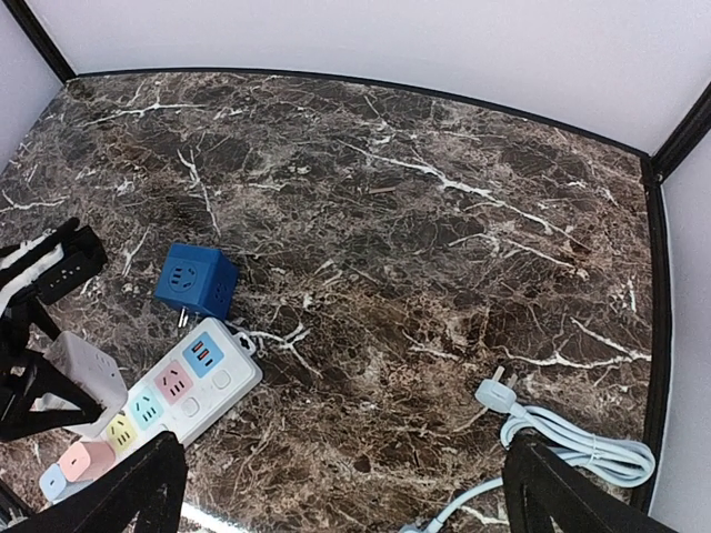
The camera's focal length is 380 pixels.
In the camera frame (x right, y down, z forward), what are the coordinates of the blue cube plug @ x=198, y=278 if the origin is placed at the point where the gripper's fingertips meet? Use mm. (-138, -42, 245)
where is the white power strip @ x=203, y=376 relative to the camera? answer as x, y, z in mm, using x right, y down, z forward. (-132, 103, 331)
